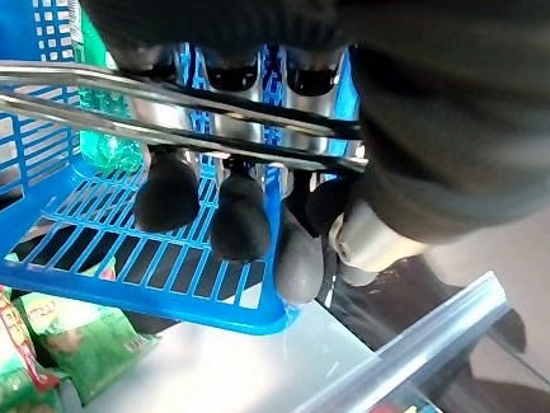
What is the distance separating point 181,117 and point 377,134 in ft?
0.193

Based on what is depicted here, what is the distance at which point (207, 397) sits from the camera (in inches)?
25.49

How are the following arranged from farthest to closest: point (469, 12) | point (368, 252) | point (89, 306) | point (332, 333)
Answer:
point (332, 333) → point (89, 306) → point (368, 252) → point (469, 12)

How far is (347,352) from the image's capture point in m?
0.767

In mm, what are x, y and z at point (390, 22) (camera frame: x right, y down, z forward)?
(15, -24, 59)

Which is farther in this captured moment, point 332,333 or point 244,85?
point 332,333

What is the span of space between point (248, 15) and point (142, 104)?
0.050m

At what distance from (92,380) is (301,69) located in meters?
0.635

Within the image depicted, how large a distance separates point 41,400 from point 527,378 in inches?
32.57

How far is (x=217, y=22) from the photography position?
0.251ft

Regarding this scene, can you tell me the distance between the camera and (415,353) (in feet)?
1.294

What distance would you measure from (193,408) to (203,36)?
67.6 cm

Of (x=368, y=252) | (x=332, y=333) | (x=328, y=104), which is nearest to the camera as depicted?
(x=368, y=252)

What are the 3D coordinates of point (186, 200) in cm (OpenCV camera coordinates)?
(-2.8, -0.2, 12.3)

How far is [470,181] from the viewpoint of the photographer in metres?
0.074

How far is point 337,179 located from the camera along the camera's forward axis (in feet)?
0.424

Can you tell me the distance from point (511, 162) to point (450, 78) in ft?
0.059

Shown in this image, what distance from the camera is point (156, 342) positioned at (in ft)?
2.166

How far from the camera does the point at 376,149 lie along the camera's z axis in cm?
8.2

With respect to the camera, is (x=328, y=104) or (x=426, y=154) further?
(x=328, y=104)

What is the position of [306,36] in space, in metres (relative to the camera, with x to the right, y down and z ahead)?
(0.005, -0.030, 0.079)

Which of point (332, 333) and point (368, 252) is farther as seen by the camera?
point (332, 333)

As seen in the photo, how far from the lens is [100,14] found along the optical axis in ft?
0.265
